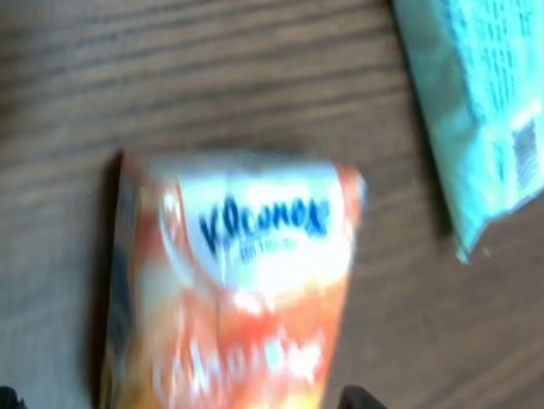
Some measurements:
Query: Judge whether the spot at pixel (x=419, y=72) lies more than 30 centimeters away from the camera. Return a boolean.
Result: False
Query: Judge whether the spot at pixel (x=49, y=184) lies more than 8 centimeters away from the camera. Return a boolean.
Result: True
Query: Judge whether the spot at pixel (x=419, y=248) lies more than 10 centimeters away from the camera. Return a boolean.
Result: True
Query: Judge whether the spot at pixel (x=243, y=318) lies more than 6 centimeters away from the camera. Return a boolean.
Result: True
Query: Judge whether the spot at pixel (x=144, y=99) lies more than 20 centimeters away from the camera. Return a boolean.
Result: False
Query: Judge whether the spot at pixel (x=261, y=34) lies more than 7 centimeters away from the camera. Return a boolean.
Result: True
